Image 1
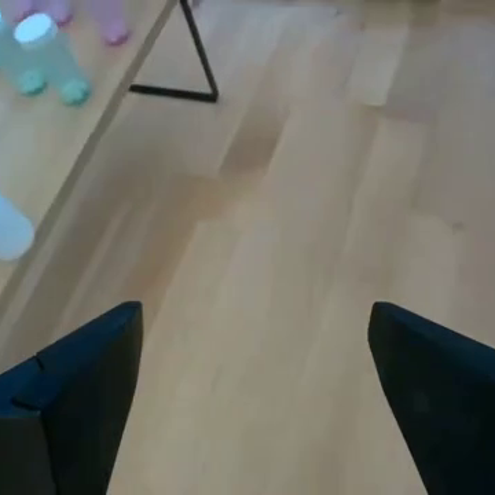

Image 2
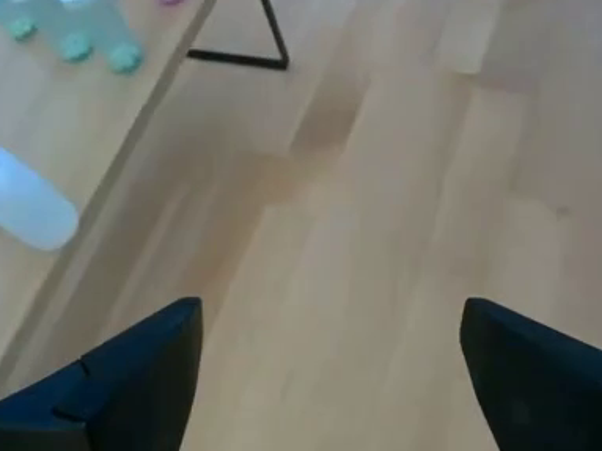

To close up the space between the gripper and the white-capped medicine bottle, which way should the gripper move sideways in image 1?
left
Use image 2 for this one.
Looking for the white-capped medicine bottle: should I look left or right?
left
